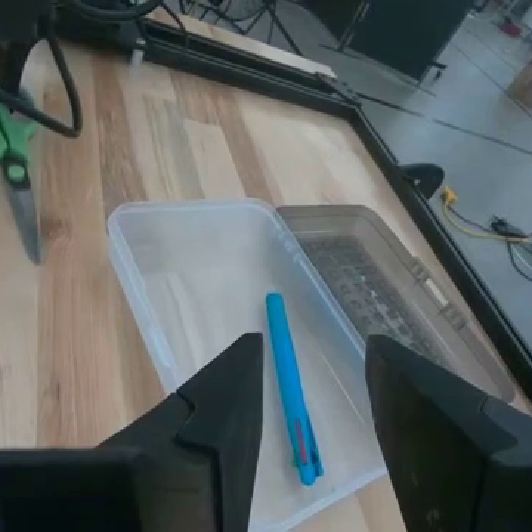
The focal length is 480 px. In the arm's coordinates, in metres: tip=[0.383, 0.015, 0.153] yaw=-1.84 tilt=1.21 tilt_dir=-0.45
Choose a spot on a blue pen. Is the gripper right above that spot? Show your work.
Blue pen: at (308, 463)
Where the gripper would land: below the picture
Error right in the picture ≈ 0.085 m
Error up in the picture ≈ 0.054 m
Picture right, in the arm's axes = (cos(yaw), sin(yaw)) = (cos(-1.84), sin(-1.84)) = (-0.266, -0.964)
Picture up, in the arm's axes = (-sin(yaw), cos(yaw)) = (0.964, -0.266)
Move = error right × picture right + error up × picture up = 0.085 × (-0.266, -0.964) + 0.054 × (0.964, -0.266) = (0.029, -0.096) m
Target = tip + move = (0.383, 0.015) + (0.029, -0.096) = (0.412, -0.081) m
Length of the move = √(0.029² + (-0.096)²) = 0.100 m
Lined up (within 0.02 m)? 0.100 ≥ 0.02, so no
